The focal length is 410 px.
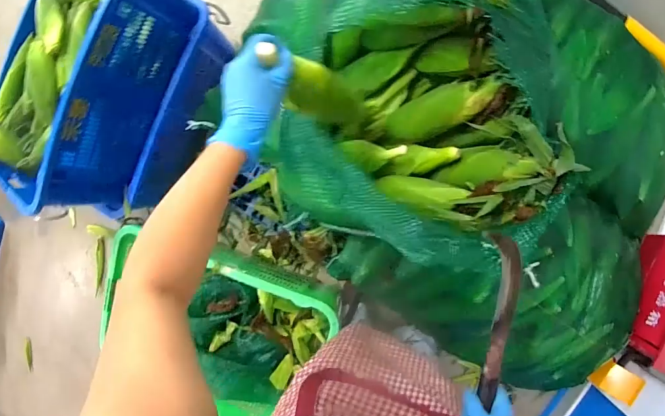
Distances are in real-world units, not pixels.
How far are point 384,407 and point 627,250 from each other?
75.4cm

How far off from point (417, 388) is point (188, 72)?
3.188ft

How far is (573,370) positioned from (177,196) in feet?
3.177

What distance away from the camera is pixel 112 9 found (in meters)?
0.723

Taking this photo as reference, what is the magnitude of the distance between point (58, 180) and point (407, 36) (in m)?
0.826

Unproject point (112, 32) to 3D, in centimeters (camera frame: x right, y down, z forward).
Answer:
(-51.2, -38.3, 75.9)

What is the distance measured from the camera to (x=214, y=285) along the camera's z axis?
1.095 metres

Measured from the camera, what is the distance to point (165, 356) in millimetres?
255

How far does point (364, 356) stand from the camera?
0.741 metres

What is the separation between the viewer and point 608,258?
0.834m

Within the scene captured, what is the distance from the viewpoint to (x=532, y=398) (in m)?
1.243

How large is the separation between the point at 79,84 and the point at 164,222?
626mm

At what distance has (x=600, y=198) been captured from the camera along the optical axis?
0.845 m

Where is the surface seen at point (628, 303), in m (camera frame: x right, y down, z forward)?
(0.753, 0.262, 0.823)

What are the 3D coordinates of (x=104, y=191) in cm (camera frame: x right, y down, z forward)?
(-62.6, -3.6, 98.1)

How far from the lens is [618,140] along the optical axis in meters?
0.813

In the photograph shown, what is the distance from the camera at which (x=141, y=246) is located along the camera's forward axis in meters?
0.338
